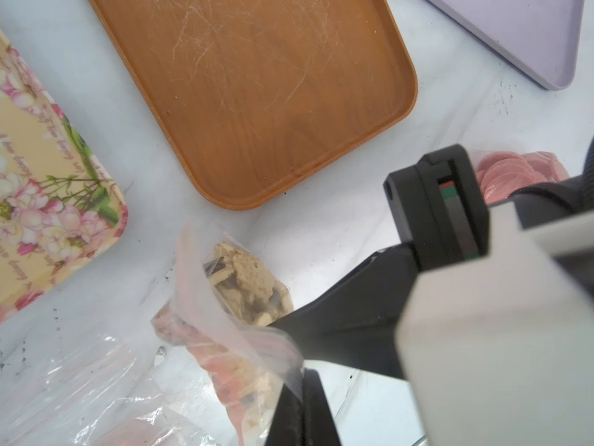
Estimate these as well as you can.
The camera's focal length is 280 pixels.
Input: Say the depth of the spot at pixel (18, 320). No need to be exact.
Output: 17 cm.
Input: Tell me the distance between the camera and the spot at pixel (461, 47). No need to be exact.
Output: 30 cm.
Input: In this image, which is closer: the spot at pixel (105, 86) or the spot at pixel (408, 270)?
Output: The spot at pixel (408, 270).
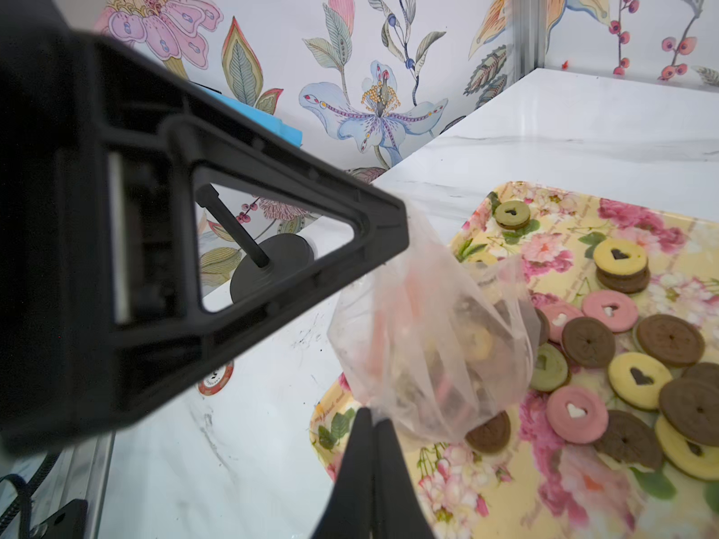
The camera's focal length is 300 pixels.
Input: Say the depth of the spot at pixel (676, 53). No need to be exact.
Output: 33 cm.
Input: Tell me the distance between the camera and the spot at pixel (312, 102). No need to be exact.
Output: 40 cm.
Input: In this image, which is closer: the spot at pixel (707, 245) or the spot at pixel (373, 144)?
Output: The spot at pixel (707, 245).
